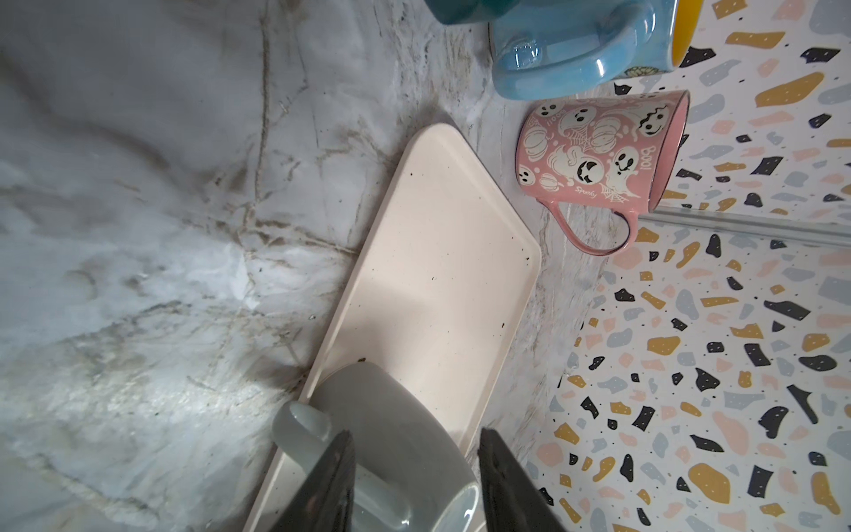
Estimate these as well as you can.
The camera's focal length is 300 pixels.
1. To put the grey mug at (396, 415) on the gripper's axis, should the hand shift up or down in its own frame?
To aim directly at the grey mug at (396, 415), the end effector must shift, in its own frame, down.
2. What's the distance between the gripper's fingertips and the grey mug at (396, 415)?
From the end effector fingertips to the grey mug at (396, 415) it is 3.5 inches.
